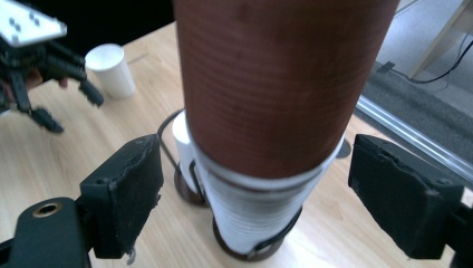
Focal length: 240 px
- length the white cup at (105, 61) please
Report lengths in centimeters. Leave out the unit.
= 10.6
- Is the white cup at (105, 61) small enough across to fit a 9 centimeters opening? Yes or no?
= yes
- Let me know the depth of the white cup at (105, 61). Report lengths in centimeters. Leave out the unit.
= 49.4
